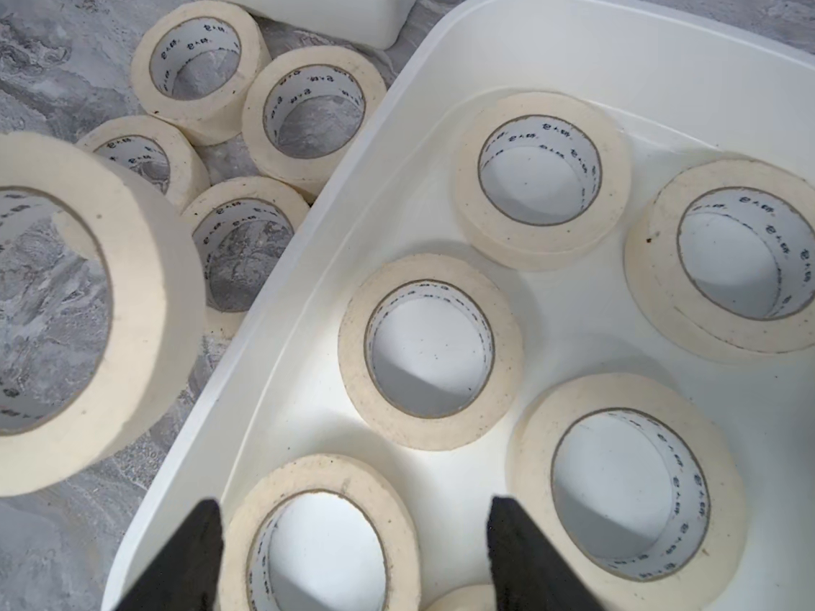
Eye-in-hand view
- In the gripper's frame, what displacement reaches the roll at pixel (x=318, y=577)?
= 2.7 cm to the left, then 21.5 cm down, then 12.2 cm forward
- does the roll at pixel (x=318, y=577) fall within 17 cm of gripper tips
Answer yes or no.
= No
